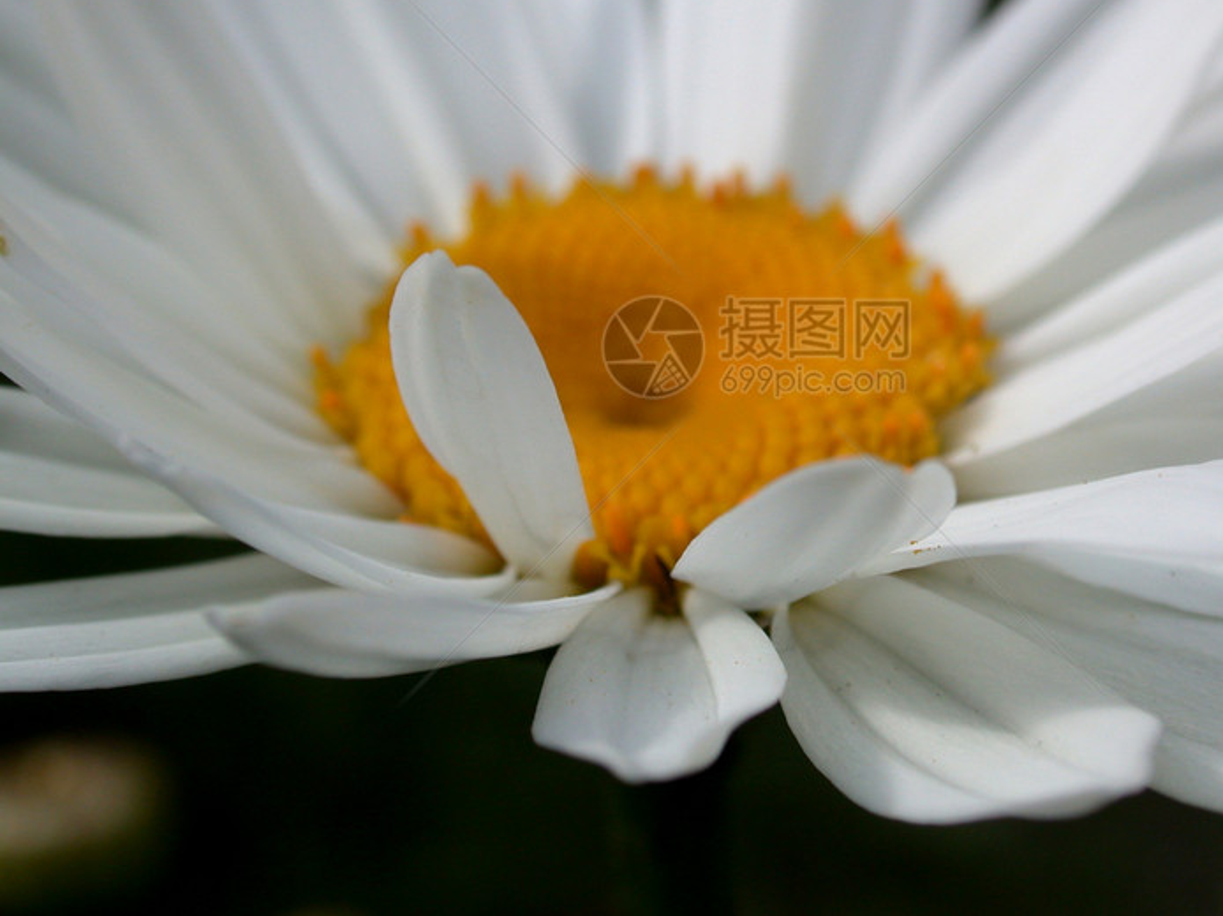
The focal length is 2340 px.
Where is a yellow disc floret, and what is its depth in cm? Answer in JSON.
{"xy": [686, 356], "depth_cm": 9.2}
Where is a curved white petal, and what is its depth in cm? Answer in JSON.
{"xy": [173, 106], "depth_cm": 8.9}
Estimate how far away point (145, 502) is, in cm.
8.0
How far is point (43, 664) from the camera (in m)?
0.072
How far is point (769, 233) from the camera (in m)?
0.098
